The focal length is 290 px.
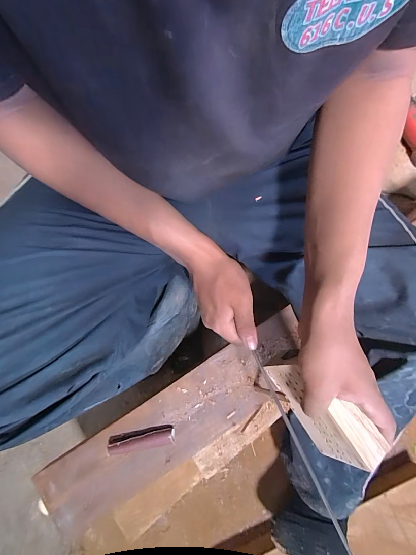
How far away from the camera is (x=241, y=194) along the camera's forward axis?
15.71 inches

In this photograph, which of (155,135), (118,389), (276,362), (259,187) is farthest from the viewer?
(118,389)

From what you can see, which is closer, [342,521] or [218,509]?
[342,521]

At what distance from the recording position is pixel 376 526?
1.788 feet

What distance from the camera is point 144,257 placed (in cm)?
36.7

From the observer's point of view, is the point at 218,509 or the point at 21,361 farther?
the point at 218,509

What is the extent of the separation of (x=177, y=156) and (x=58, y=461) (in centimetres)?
47.9

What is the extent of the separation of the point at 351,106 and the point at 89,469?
58.9cm

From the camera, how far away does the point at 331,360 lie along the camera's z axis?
254 mm

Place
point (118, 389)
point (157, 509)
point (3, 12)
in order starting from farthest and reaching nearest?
point (157, 509), point (118, 389), point (3, 12)

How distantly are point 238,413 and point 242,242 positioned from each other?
27.5cm

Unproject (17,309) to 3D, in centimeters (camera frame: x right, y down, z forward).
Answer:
(-18.1, 3.0, 27.3)

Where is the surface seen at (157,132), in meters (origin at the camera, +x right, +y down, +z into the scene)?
(-0.044, -0.127, 0.251)

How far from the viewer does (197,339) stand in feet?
2.07

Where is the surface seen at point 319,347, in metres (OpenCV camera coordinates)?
(0.101, 0.063, 0.260)

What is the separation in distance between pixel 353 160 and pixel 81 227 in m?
0.29

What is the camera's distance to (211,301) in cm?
34.0

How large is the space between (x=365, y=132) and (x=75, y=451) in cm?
56.7

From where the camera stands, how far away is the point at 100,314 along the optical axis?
327 mm

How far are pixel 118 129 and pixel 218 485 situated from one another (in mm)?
675

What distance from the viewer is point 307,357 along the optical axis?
0.27m

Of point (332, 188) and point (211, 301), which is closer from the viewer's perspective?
point (332, 188)

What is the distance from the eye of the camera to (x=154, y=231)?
12.68 inches
